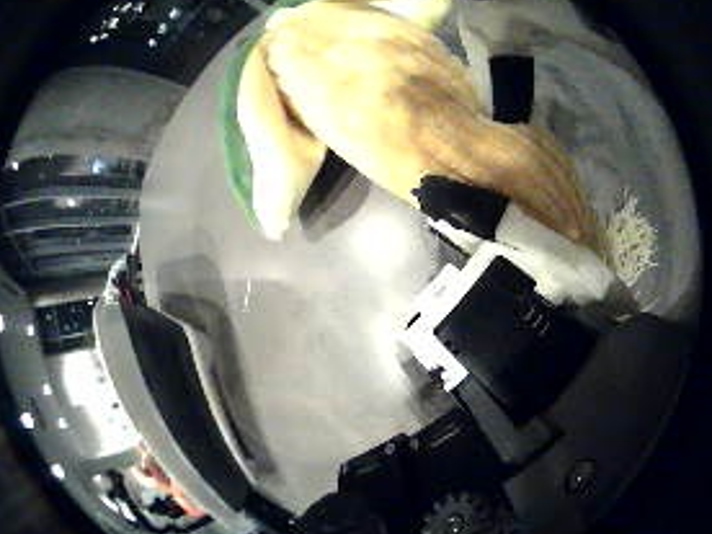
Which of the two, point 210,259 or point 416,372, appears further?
point 210,259

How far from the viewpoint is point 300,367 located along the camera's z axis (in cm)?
13.3

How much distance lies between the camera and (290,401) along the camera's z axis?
142 millimetres

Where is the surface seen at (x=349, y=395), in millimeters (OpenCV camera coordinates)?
(-3, 88, 118)

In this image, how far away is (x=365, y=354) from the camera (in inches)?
4.39

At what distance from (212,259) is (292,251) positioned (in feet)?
0.368

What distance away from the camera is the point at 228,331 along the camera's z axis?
0.169 m

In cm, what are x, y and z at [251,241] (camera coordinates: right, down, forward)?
(-8.4, -2.1, 14.3)

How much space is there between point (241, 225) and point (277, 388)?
0.480 feet

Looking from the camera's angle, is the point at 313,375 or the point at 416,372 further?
the point at 313,375

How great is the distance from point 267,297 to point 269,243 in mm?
42

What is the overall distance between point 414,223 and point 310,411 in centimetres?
16.0

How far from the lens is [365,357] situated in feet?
0.365

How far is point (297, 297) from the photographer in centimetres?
12.8

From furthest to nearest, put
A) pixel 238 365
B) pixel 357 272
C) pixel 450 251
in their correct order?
pixel 238 365 > pixel 357 272 > pixel 450 251

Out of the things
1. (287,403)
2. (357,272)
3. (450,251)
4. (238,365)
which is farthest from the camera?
(238,365)

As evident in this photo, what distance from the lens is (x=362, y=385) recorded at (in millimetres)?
114

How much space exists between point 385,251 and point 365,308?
0.034 m

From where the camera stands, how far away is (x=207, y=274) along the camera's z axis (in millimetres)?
176

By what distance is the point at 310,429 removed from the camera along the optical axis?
0.445 ft

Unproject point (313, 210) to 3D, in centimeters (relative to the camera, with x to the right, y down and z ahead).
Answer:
(-2.7, -3.6, 11.8)

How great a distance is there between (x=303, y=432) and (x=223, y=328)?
131 mm

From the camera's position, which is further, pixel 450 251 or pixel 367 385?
pixel 367 385
